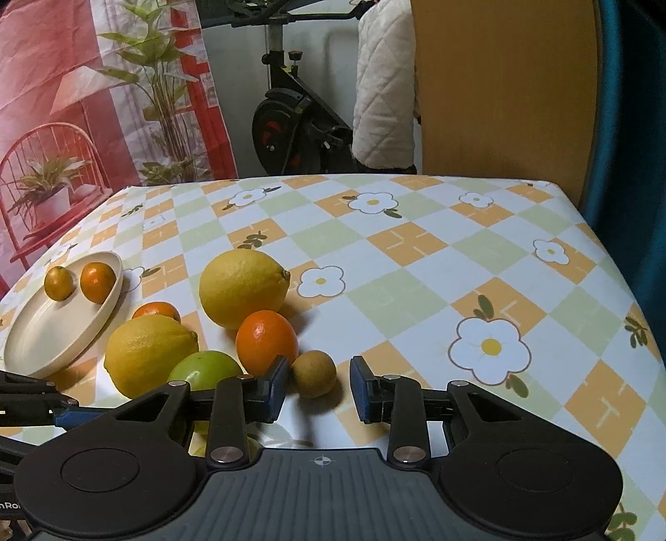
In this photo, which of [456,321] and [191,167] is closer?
[456,321]

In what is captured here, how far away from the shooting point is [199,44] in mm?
810

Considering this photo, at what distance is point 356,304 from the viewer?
22.9 cm

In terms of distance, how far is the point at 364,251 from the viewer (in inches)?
10.89

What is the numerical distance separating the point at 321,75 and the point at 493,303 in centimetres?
143.8

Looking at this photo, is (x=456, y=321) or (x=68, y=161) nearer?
(x=456, y=321)

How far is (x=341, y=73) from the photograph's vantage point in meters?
1.15

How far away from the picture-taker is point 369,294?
0.23m

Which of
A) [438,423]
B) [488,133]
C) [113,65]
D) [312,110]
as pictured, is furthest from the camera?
[312,110]

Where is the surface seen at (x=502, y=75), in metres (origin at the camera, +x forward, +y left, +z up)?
(0.317, -0.271, 0.322)

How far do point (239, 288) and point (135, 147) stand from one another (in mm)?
1039

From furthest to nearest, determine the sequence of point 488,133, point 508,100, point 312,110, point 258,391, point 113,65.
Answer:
point 312,110
point 113,65
point 488,133
point 508,100
point 258,391

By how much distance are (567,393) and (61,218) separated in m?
1.26

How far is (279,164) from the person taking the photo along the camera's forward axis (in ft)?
4.41

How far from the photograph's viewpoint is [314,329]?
0.22 metres

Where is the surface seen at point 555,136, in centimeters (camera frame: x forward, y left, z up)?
(31.6, -34.7, 22.9)

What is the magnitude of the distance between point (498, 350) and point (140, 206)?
0.59 m

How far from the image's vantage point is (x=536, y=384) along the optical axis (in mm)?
150

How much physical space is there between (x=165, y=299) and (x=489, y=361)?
0.28m

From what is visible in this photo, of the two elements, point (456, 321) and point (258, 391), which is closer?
point (258, 391)

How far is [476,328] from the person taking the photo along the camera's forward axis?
192 mm

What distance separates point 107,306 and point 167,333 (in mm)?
130

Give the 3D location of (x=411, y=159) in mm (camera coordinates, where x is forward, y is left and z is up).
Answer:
(732, -237, 345)
